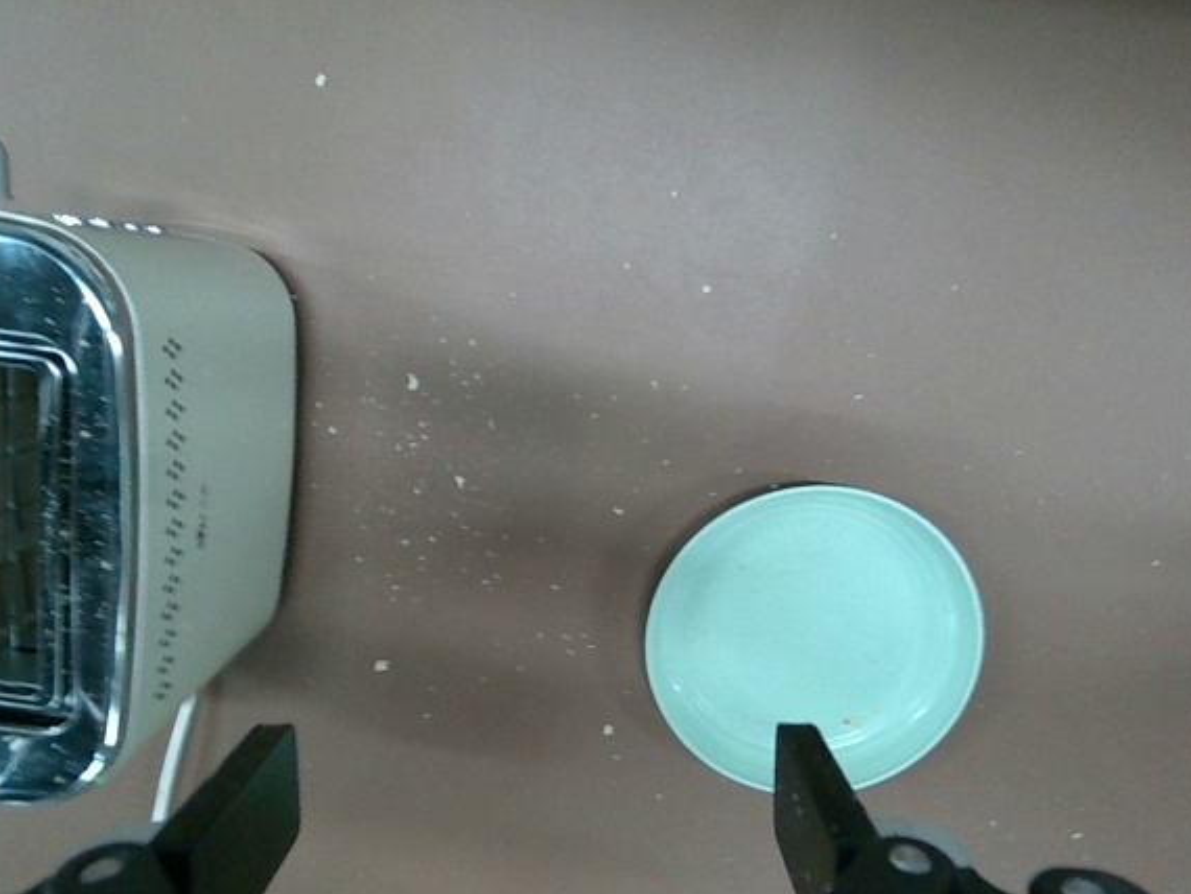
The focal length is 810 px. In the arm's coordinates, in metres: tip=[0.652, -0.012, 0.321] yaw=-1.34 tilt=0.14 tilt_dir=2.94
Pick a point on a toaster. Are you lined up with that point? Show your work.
Toaster: pixel (166, 489)
Spot straight below the gripper: (603, 422)
Error right in the picture: about -0.179 m
Error up in the picture: about 0.004 m
Picture right, in the arm's axes = (cos(yaw), sin(yaw)) = (cos(-1.34), sin(-1.34)) = (0.229, -0.973)
Picture up, in the arm's axes = (-sin(yaw), cos(yaw)) = (0.973, 0.229)
Move = error right * picture right + error up * picture up = -0.179 * (0.229, -0.973) + 0.004 * (0.973, 0.229) = (-0.037, 0.175) m
Target = tip + move = (0.652, -0.012) + (-0.037, 0.175) = (0.615, 0.163) m
Length of the move = sqrt((-0.037)^2 + 0.175^2) = 0.179 m
Lined up (within 0.02 m)? 0.179 >= 0.02, so no
